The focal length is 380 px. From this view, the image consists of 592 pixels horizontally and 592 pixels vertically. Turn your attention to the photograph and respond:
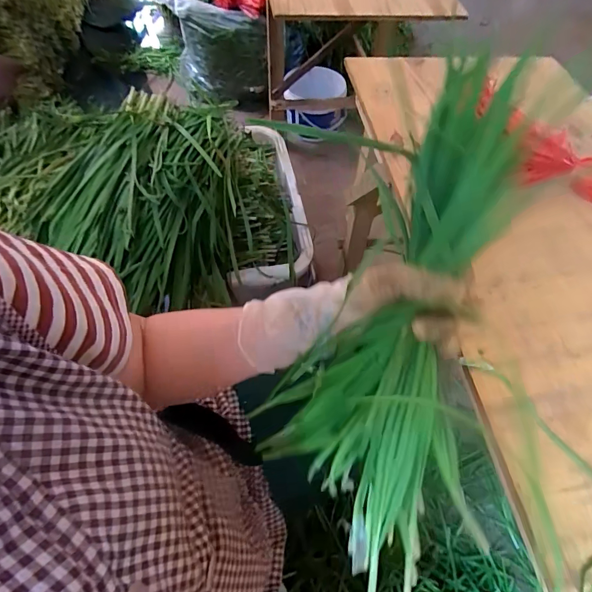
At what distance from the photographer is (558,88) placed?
615 millimetres

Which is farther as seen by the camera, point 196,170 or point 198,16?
point 198,16

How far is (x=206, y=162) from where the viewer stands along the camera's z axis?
658 millimetres

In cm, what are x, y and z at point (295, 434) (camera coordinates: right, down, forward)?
(0.2, 13.0, 36.9)

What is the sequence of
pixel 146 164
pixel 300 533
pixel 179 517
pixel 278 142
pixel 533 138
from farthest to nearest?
pixel 278 142
pixel 300 533
pixel 146 164
pixel 533 138
pixel 179 517

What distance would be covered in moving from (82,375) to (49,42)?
6.222 ft

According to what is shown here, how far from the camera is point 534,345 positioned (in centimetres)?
41.0

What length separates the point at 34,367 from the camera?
0.746 ft

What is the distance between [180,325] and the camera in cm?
37.3

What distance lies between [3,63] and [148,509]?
4.412ft

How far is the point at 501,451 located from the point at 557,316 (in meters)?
0.182

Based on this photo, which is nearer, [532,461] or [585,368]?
[532,461]

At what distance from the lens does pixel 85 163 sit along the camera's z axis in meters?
0.653

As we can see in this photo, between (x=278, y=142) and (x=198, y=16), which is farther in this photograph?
(x=198, y=16)

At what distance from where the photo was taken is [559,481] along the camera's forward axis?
1.120 ft

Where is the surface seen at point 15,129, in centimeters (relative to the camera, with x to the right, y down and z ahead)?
(-58.2, -35.3, 83.8)

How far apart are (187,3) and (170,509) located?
1.602 metres

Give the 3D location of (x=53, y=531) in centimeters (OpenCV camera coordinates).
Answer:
(-11.5, 11.2, 19.8)

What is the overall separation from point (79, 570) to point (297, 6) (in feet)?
3.400

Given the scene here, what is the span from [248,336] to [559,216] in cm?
46.2

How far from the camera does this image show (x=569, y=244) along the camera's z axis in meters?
0.484

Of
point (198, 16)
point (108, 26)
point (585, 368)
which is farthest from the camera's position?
point (108, 26)

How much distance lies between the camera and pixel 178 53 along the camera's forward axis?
67.98 inches
